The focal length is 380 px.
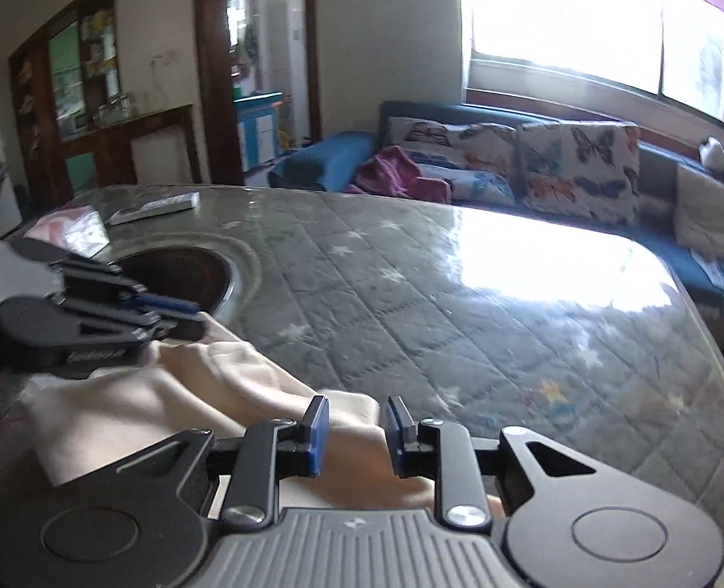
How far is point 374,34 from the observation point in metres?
1.629

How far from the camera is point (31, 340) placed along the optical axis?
0.127m

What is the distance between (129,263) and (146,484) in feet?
1.433

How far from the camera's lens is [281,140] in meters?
3.703

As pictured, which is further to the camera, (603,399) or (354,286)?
(354,286)

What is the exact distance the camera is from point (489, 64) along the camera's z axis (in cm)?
202.5

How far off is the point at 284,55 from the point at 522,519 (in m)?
4.446

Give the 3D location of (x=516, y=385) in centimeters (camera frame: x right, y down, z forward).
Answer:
(10.6, 6.1, 23.7)

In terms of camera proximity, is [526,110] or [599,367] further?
[526,110]

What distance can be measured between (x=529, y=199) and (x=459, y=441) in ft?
5.441

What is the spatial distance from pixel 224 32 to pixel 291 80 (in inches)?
72.49

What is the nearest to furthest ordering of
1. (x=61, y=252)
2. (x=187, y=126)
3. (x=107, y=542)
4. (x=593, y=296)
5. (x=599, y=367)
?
(x=107, y=542)
(x=61, y=252)
(x=599, y=367)
(x=593, y=296)
(x=187, y=126)

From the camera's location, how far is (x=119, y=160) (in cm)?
192.8

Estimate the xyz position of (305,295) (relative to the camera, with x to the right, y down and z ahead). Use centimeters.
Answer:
(-5.0, 0.1, 33.3)

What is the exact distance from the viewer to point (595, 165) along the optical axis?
4.593ft

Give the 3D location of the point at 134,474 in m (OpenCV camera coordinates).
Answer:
(-0.049, 0.038, 0.064)

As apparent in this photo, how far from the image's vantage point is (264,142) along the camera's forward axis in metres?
3.187

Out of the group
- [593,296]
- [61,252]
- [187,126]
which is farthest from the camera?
[187,126]

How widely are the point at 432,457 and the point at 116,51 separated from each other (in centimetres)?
324.2

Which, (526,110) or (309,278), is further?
(526,110)

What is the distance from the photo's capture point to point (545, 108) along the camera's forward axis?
1.843 metres

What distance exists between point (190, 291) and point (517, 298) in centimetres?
31.4

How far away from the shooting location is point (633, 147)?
1.313 meters
